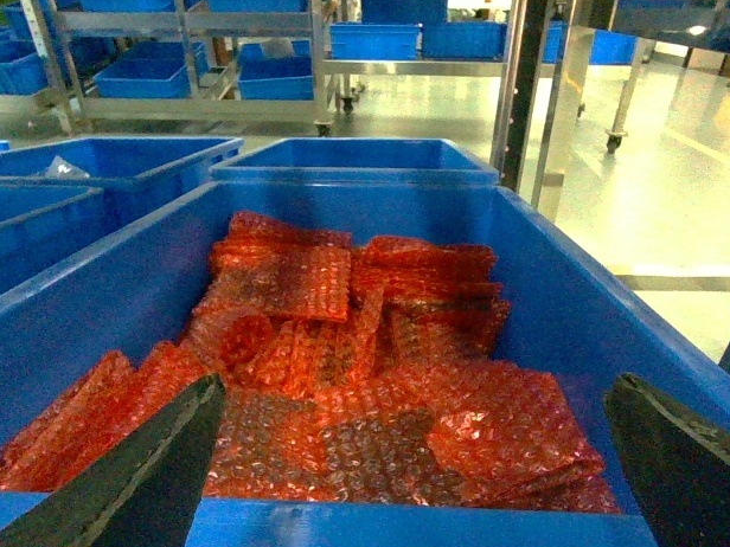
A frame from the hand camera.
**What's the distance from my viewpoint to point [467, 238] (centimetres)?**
57.1 centimetres, roughly.

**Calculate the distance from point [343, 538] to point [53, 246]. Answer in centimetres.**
It comes to 46.6 centimetres.

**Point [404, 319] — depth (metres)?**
Point [404, 319] sits about 0.445 metres away.

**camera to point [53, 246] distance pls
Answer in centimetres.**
Somewhere near 46.6 centimetres.

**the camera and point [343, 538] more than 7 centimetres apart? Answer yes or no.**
Yes

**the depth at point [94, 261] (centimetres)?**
The camera is 31.3 centimetres from point [94, 261].

